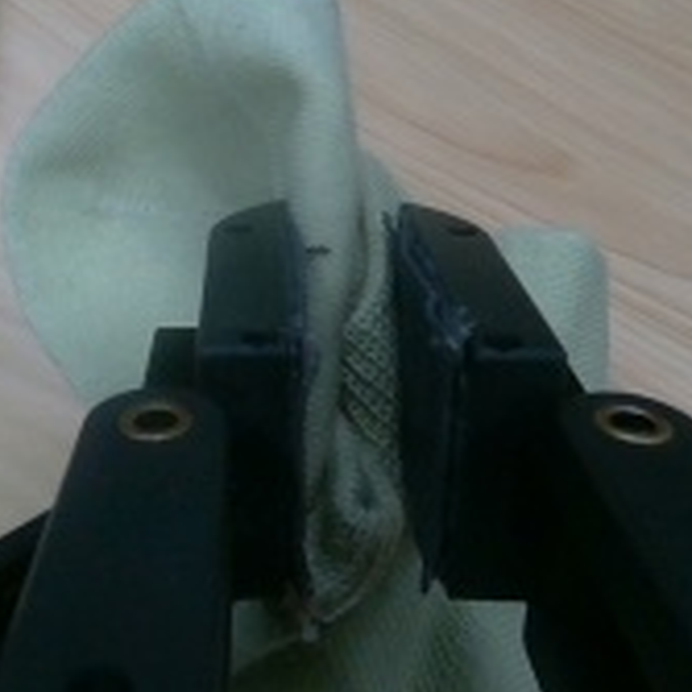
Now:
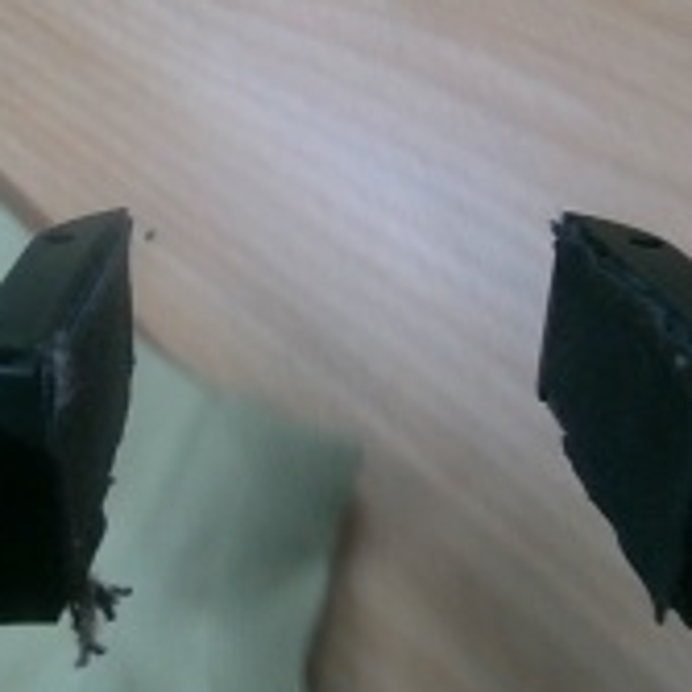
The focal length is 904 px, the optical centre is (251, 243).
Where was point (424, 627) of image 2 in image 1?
out of view
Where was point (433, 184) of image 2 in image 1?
hidden
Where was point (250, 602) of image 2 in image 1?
out of view
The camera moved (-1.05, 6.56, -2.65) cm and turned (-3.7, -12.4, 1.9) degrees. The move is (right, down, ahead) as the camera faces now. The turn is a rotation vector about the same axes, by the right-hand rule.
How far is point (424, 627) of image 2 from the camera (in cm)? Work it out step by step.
In image 1: out of view, so can't triangulate
Depth ≈ 14.4 cm
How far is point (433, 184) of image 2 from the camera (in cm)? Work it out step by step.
In image 1: hidden, so can't triangulate
Depth ≈ 18.0 cm
